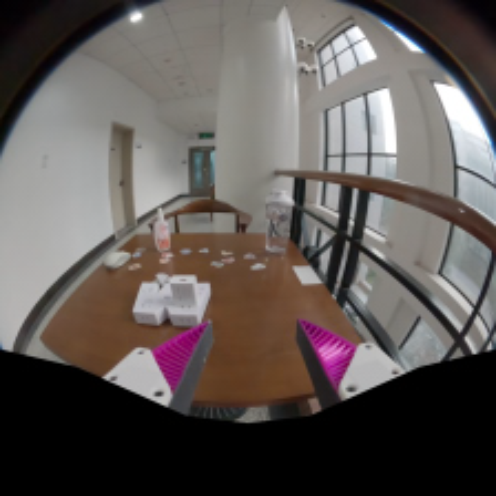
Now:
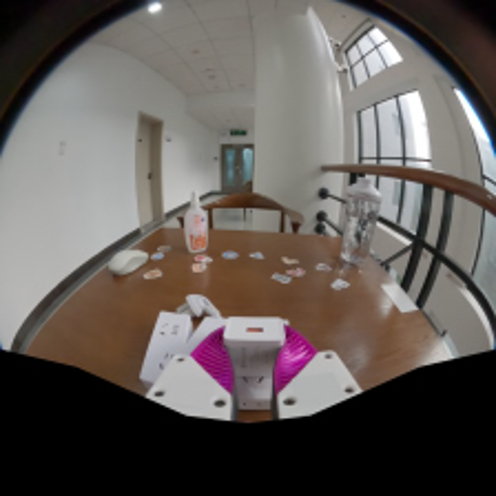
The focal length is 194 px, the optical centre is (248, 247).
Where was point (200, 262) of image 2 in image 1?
[165, 257]
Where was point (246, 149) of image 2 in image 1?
[213, 151]
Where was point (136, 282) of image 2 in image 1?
[123, 273]
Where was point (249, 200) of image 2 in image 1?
[208, 205]
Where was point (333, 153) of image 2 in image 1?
[287, 157]
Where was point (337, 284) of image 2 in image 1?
[256, 266]
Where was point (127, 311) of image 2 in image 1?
[120, 288]
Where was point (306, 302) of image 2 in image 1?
[229, 277]
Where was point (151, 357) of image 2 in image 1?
[137, 302]
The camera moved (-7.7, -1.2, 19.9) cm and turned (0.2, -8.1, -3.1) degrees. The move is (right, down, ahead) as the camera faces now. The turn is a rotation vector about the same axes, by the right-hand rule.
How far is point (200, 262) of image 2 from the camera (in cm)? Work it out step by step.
In image 1: (165, 257)
Lens distortion: too large to triangulate
Estimated depth ≈ 42.5 cm
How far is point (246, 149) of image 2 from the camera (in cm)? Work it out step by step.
In image 1: (213, 151)
Lens distortion: too large to triangulate
Estimated depth ≈ 682.8 cm
